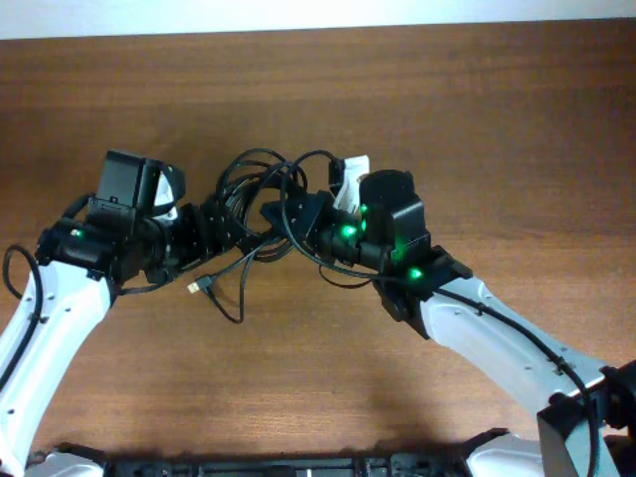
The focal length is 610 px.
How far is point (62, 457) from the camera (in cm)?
67.2
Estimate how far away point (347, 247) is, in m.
0.70
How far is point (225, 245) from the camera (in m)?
0.69
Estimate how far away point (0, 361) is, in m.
0.46
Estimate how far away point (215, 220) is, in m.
0.70
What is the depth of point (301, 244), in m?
0.72
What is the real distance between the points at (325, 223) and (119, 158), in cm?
26.0
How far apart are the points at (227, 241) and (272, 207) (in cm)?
11.5
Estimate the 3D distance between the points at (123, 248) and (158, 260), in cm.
10.4
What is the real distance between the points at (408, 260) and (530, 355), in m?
0.19
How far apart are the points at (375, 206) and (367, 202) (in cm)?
1.0
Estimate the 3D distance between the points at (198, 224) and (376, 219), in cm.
19.9
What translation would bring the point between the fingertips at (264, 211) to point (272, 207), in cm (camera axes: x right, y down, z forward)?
1.0, -0.5, -1.1
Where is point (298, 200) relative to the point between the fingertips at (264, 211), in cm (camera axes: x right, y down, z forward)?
4.2, -1.2, -3.7
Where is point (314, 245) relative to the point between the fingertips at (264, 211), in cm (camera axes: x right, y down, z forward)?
5.8, 4.4, -7.6
